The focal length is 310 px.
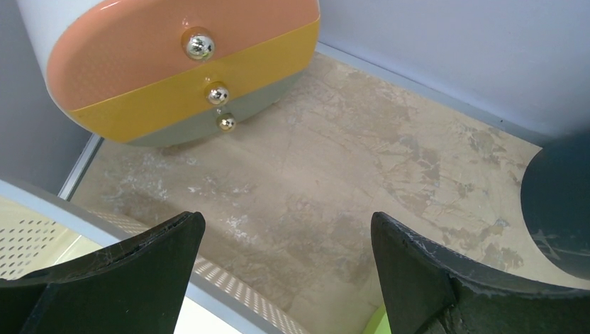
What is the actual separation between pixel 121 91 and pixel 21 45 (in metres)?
0.164

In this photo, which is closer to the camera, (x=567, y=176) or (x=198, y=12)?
(x=198, y=12)

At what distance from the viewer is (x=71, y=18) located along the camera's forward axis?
175 mm

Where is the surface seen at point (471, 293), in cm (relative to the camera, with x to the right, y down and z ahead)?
(3.7, 2.7, 6.3)

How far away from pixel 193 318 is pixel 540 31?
519mm

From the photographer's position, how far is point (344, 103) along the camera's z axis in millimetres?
450

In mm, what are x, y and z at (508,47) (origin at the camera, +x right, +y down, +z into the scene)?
(262, -146, 366)

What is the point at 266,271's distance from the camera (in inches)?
15.34

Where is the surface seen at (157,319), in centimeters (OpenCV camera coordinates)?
(-4.6, 5.1, 10.3)

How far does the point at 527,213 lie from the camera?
43.9 cm

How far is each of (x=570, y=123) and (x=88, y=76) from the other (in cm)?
60.5

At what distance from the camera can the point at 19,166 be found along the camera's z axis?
356mm

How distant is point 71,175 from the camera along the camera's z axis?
1.340 ft

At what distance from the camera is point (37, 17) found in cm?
18.6

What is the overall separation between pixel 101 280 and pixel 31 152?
396 mm

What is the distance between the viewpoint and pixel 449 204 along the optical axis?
0.436 m

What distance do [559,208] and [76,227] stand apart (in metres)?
0.534

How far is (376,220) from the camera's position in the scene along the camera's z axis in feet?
0.457

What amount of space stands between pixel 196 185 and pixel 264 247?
12.1cm

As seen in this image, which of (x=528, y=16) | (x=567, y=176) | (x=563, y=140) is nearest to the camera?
(x=528, y=16)

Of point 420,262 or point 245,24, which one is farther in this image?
point 245,24

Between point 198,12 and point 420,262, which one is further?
point 198,12

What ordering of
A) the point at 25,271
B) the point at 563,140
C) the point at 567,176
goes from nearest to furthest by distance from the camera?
the point at 25,271, the point at 567,176, the point at 563,140
